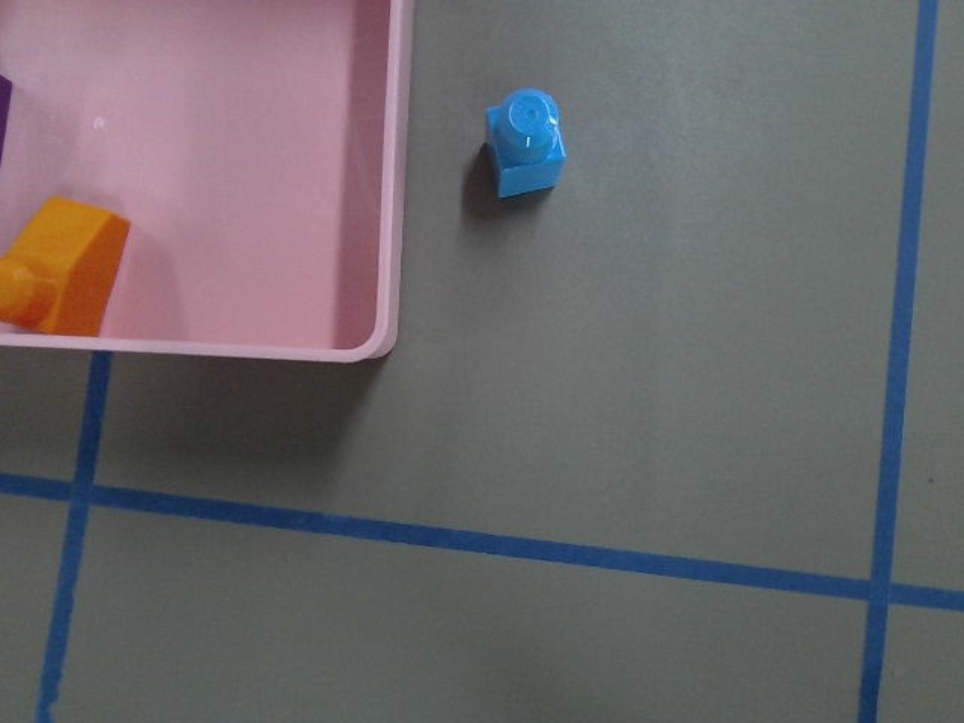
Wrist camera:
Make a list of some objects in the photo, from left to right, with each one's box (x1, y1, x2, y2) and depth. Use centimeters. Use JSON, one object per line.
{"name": "orange plastic block", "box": [0, 197, 130, 336], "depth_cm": 30.9}
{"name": "pink plastic bin", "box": [0, 0, 414, 362], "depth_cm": 35.2}
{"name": "blue plastic block", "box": [487, 89, 566, 197], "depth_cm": 30.1}

